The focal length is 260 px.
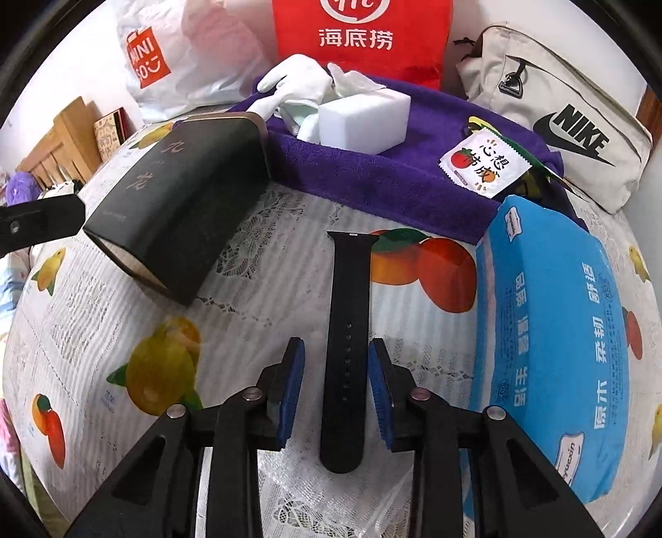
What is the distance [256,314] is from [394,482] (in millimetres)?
115

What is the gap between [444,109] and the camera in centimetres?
23.9

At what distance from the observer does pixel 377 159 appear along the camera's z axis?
0.141 meters

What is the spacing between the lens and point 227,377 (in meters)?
0.118

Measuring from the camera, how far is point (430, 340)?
5.05 inches

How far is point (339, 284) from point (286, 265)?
34 millimetres

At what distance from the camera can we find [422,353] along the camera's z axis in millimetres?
125

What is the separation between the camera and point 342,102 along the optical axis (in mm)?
156

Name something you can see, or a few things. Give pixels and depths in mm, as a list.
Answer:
- black watch strap (346,344): 127 mm

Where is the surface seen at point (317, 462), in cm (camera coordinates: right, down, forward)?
(-0.9, 8.4, 9.8)

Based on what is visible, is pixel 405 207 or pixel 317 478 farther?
pixel 405 207

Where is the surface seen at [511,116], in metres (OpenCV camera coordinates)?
(0.219, -0.207, 0.212)

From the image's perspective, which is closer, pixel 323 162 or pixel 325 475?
pixel 325 475

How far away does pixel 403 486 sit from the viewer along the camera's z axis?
0.090m

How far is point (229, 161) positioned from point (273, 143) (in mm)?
42

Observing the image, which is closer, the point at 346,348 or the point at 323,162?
the point at 346,348

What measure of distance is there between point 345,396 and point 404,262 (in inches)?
3.36

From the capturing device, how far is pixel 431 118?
24.4 centimetres
